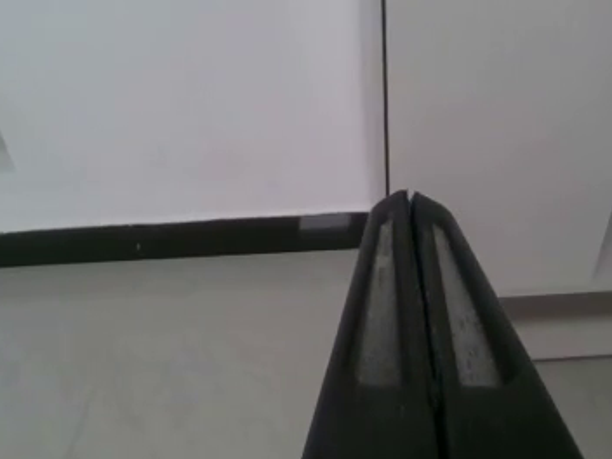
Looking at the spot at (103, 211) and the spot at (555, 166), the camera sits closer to the spot at (555, 166).
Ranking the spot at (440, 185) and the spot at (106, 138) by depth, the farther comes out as the spot at (106, 138).
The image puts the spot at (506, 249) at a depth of 50 cm.
